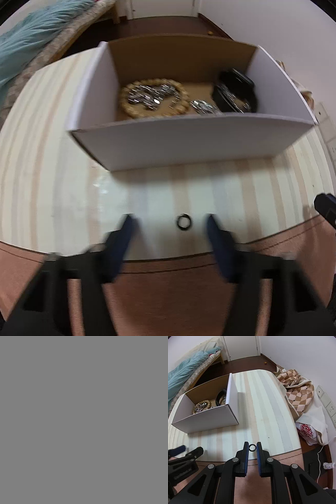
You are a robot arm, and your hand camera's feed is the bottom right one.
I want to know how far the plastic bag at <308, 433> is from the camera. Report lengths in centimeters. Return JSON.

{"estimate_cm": 41.1}

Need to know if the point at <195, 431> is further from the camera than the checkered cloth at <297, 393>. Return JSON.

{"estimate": false}

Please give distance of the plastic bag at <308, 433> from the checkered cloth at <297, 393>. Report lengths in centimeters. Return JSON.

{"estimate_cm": 33.0}

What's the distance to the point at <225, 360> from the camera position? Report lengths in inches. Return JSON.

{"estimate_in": 68.2}

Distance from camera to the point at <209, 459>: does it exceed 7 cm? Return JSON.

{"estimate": true}

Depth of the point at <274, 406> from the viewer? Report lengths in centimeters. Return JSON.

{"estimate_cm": 19.8}

